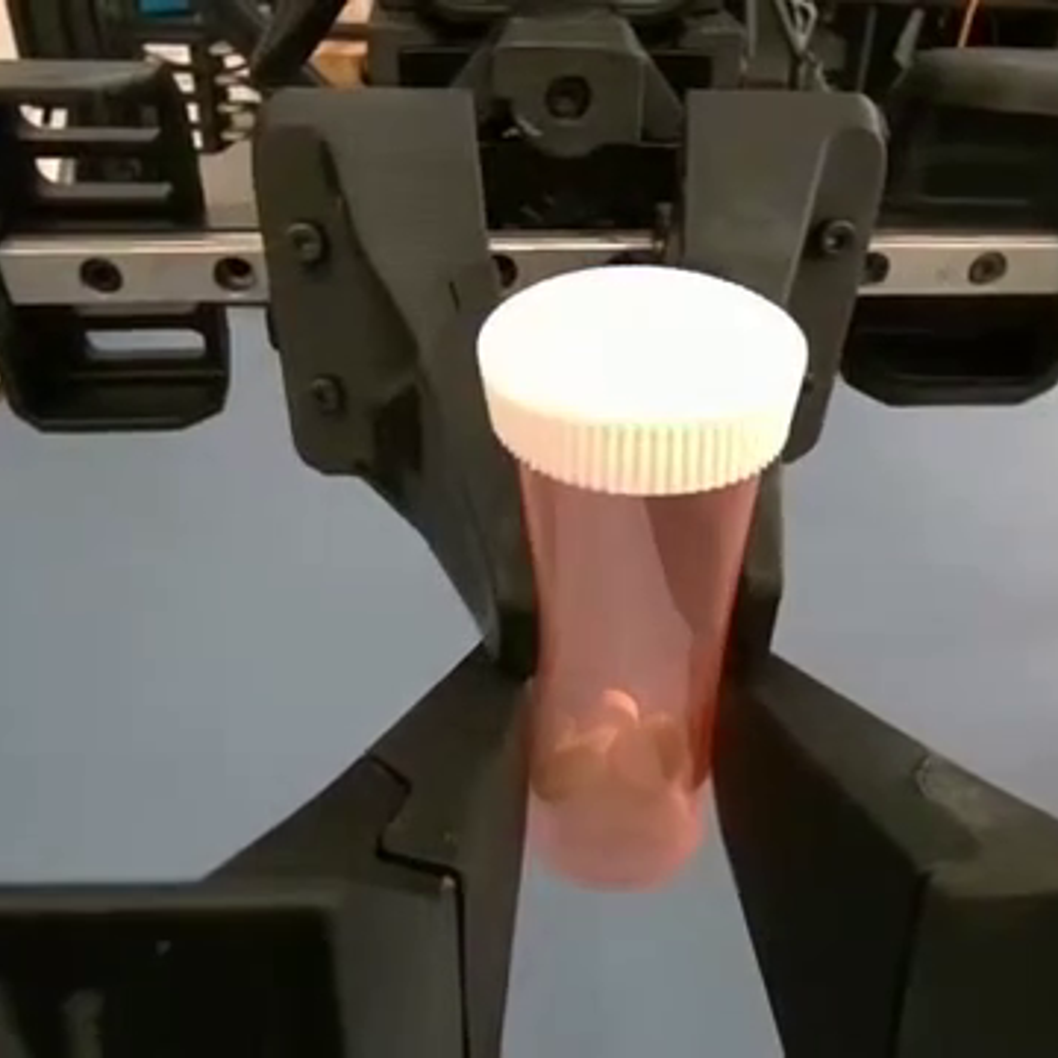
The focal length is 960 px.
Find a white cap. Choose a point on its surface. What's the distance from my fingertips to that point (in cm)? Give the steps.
Where the fingertips would meet: pixel (643, 686), depth ≈ 10.9 cm
White cap: pixel (645, 362), depth ≈ 7.8 cm
Forward = object depth - fingertip depth = 7.8 - 10.9 = -3.1 cm
Right of the fingertips ≈ -0.3 cm
Down from the fingertips ≈ -3.1 cm
Total distance = √(forward² + right² + down²) = √((-3.1)² + (-0.3)² + (-3.1)²) = 4.4 cm
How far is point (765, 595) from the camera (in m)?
0.092
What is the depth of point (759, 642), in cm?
9.6
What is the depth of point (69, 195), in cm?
14.8
